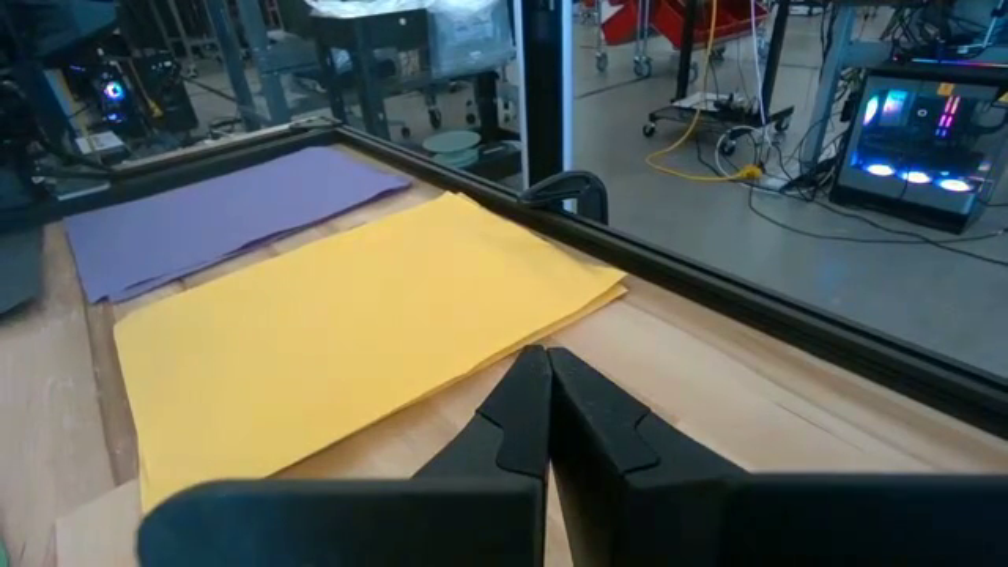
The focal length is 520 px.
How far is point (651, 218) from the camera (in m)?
2.145
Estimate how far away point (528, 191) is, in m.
0.457
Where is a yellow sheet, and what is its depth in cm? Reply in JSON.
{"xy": [281, 355], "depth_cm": 32.9}
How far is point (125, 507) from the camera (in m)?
0.243
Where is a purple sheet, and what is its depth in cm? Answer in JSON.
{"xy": [151, 238], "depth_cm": 49.5}
